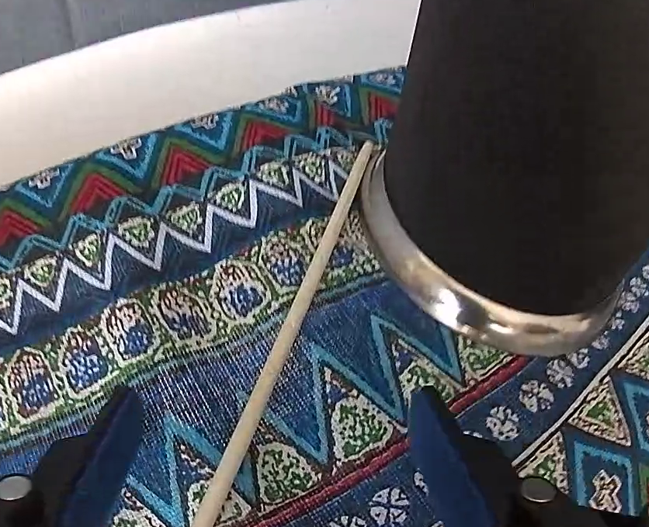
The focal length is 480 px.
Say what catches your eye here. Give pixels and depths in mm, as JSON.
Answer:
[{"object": "black holder", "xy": [585, 62], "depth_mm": 88}]

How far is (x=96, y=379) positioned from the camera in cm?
12.4

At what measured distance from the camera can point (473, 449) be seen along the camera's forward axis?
87 millimetres

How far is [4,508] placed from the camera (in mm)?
60

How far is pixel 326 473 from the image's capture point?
11.8 cm

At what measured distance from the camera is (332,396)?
5.20 inches

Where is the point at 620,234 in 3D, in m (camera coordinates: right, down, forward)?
(0.086, -0.009, 0.120)

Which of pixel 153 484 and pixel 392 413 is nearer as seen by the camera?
pixel 153 484

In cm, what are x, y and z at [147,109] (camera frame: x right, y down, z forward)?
(-9.6, -8.6, 24.3)

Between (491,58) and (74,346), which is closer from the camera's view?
(491,58)

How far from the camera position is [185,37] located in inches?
10.56

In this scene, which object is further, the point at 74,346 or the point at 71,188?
the point at 71,188

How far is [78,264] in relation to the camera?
0.147 metres

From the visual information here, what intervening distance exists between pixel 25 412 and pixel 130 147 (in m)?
0.118

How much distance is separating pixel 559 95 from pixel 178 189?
136mm

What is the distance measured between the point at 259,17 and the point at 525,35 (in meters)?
0.241

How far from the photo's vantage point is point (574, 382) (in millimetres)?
145

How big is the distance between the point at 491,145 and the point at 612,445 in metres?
0.104
